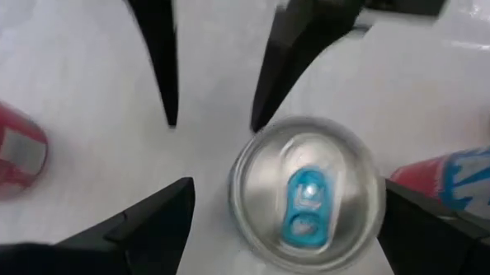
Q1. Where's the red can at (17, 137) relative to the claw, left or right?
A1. Left

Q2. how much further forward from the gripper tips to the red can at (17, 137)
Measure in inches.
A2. 2.2 in

